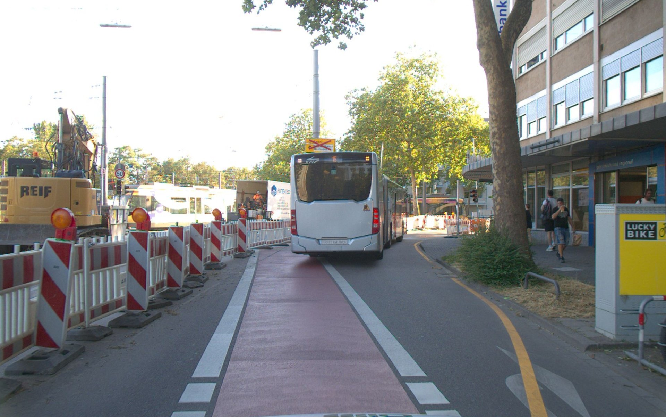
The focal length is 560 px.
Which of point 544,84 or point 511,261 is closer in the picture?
point 511,261

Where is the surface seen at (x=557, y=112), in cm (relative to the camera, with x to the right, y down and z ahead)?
(875, -354, 2238)

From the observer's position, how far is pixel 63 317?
18.0 feet

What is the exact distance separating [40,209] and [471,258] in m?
12.2

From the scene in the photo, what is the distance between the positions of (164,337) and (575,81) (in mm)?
18427

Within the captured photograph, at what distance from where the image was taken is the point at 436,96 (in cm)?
4858

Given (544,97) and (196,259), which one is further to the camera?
(544,97)

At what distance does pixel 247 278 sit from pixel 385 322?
532cm

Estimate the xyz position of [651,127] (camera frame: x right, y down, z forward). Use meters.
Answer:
(7.42, -1.76, 13.27)

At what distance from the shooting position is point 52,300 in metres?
5.46

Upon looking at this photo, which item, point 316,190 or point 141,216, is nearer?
point 316,190

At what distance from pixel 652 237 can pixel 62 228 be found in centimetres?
1445

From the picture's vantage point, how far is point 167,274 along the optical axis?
374 inches

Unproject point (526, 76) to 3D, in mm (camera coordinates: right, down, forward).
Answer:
(8425, -5479, 25159)

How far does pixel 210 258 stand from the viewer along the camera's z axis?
14407 millimetres

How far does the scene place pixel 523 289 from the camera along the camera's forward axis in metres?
10.1

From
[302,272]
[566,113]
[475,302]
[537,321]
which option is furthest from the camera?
[566,113]

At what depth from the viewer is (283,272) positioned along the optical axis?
13.9m

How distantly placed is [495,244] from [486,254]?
0.52 metres

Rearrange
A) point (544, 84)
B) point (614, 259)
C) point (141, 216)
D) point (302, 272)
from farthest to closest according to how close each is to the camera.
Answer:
1. point (141, 216)
2. point (544, 84)
3. point (302, 272)
4. point (614, 259)

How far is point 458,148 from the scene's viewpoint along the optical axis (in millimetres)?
47293

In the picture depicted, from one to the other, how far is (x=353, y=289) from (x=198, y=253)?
3.36 metres

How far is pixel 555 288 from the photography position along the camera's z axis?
1032 cm
